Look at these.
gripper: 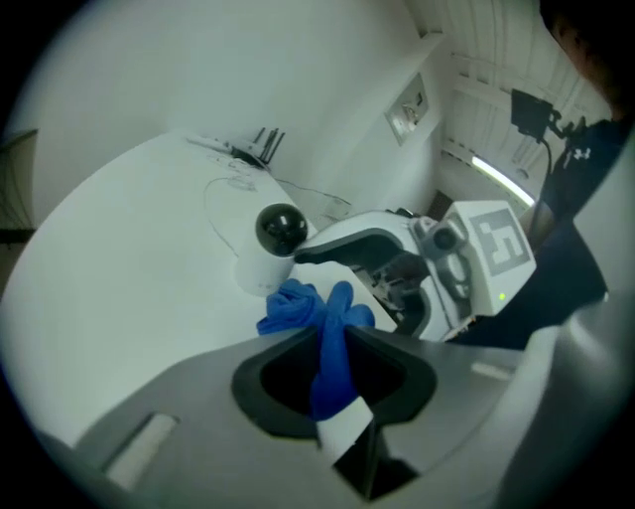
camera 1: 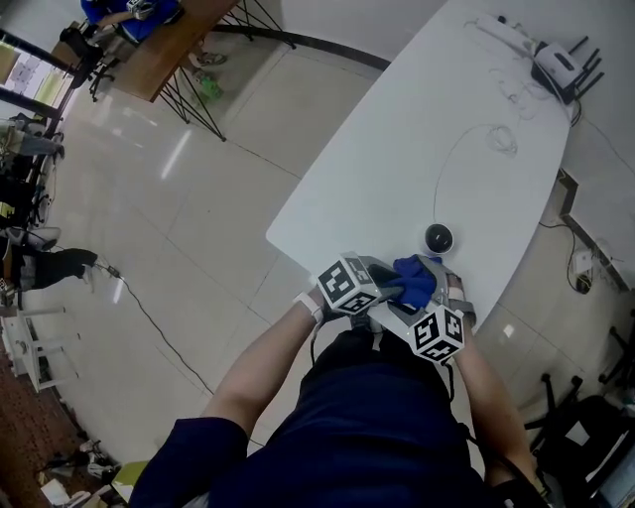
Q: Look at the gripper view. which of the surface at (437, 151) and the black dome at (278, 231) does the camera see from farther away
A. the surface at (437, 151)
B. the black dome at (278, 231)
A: A
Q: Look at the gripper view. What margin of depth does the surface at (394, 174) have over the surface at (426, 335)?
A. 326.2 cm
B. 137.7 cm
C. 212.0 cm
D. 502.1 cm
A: B
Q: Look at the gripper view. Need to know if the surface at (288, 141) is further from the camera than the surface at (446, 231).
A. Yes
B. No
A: A
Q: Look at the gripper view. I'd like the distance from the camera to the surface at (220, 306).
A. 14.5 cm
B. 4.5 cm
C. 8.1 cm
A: A
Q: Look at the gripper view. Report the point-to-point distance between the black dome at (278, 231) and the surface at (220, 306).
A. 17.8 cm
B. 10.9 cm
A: B
